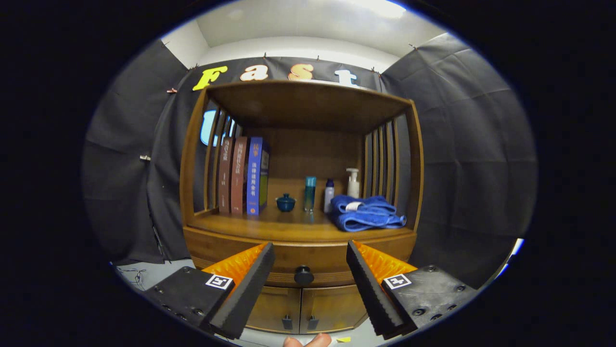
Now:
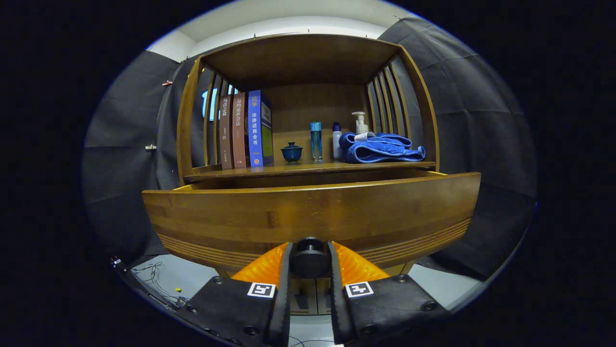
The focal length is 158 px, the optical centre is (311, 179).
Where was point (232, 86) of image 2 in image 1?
[234, 121]
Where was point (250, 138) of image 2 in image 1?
[248, 187]
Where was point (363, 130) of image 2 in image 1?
[354, 189]
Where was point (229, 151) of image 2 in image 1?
[228, 197]
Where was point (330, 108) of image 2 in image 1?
[326, 157]
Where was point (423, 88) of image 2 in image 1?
[421, 161]
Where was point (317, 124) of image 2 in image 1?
[313, 179]
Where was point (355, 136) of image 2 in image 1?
[346, 205]
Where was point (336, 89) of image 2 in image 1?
[335, 138]
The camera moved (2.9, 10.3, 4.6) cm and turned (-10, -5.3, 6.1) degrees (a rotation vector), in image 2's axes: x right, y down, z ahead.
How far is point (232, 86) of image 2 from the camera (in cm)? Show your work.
Same point in image 1: (234, 121)
Lens distortion: too large to triangulate
Estimated depth ~ 43.7 cm
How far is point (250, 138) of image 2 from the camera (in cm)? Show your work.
Same point in image 1: (248, 187)
Lens distortion: too large to triangulate
Estimated depth ~ 41.8 cm
